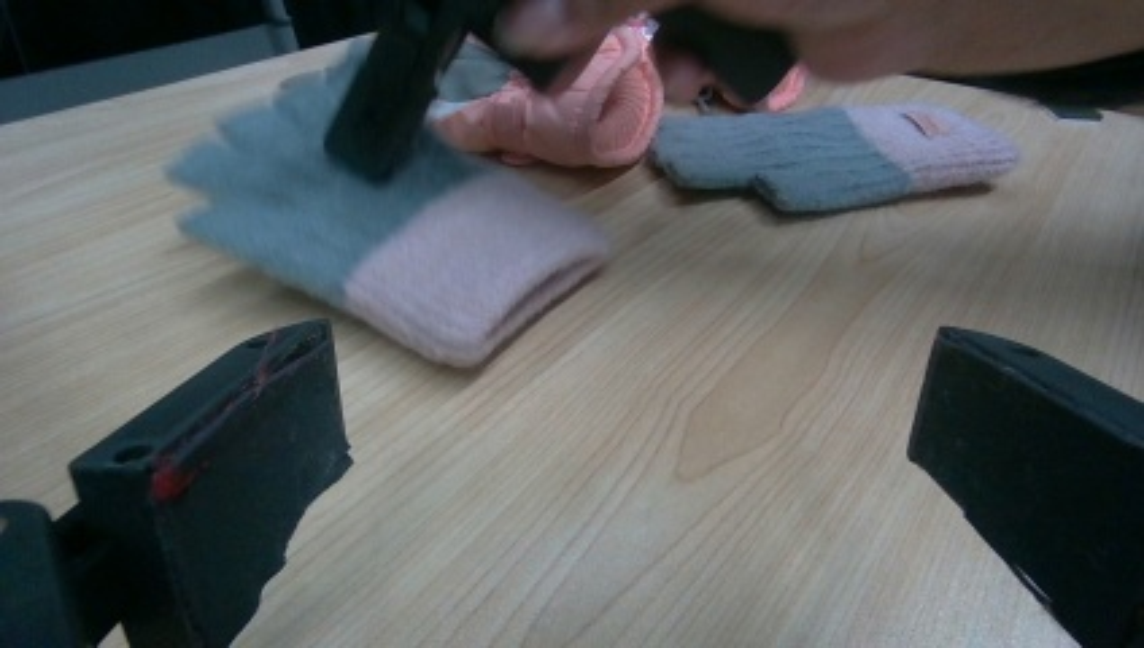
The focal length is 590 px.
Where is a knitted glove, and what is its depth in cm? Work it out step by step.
Location: (826, 157)
Edge pixels: (663, 168), (1016, 150)
Size in the image = sqrt((1016 - 663)^2 + (168 - 150)^2) = 353 px
Physical size ≈ 15.9 cm
Depth = focal length * physical size / size in the image = 590 * 15.9 / 353 = 26.6 cm
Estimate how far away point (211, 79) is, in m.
0.434
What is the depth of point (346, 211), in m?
0.207
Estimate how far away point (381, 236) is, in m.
0.200
